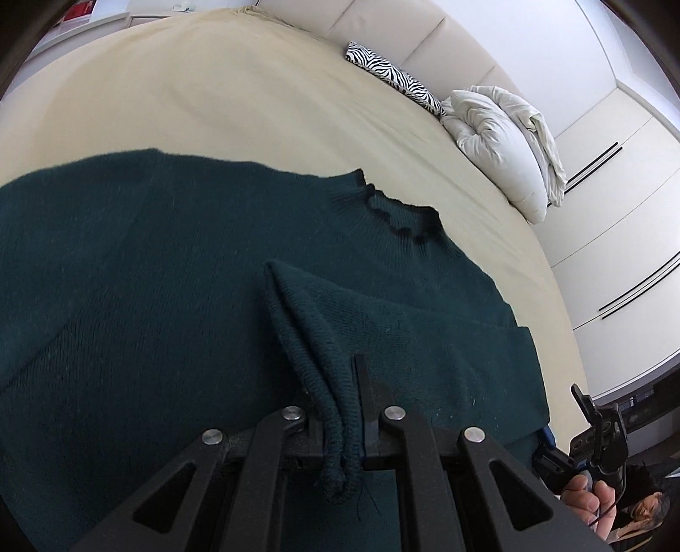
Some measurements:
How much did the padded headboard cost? The photo can't tell me what the headboard cost.
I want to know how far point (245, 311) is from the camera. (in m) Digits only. 0.12
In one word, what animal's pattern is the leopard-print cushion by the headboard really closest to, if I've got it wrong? Zebra
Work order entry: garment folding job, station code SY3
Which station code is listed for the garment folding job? The station code listed is SY3.
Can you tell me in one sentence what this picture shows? A black gripper is holding part of a dark green knitted garment spread out on a bed, with a cushion and bedding near the headboard and a person's hand at the lower right.
